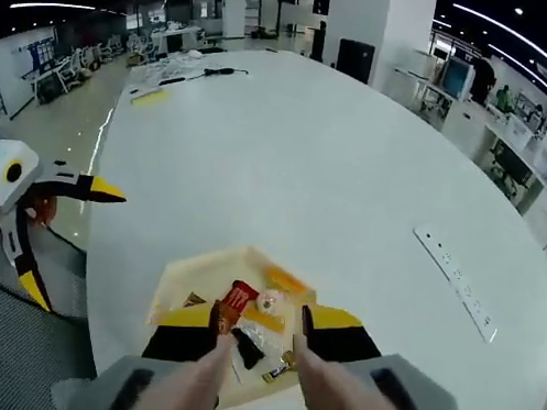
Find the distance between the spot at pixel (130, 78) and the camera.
94.0 cm
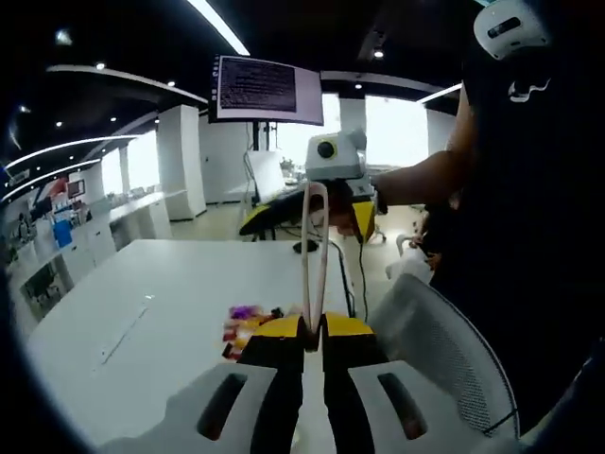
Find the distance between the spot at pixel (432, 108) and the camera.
367.2 cm
